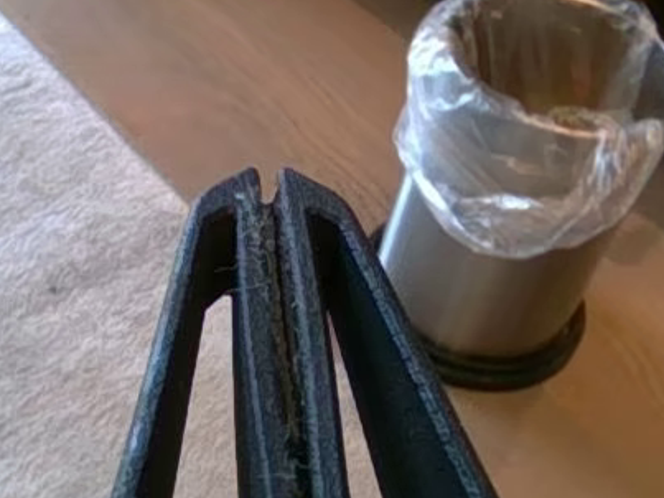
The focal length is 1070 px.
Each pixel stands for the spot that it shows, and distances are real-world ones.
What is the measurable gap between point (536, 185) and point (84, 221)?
492 mm

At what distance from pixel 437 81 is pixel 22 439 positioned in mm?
465

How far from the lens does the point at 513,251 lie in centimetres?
84.1

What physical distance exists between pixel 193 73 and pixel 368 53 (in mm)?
236

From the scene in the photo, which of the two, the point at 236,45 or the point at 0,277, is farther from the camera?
the point at 236,45

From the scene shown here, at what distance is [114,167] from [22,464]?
1.290 feet

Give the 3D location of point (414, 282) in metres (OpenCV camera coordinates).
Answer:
(0.072, 0.033, 1.034)

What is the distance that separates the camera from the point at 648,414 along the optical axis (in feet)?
3.506

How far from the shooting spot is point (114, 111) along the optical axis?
1.254 meters

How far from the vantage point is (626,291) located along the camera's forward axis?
1.179 meters

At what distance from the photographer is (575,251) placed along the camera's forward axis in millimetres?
941

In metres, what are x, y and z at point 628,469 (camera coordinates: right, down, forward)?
(0.262, 0.200, 1.021)

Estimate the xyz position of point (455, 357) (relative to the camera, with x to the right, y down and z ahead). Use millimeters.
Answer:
(112, 104, 1051)

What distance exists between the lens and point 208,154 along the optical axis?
1.230 meters

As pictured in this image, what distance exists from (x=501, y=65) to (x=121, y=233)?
1.364ft

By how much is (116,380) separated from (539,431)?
39.4 cm

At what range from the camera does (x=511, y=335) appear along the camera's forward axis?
103.4cm

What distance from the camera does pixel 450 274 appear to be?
3.278 feet

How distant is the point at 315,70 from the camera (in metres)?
1.376
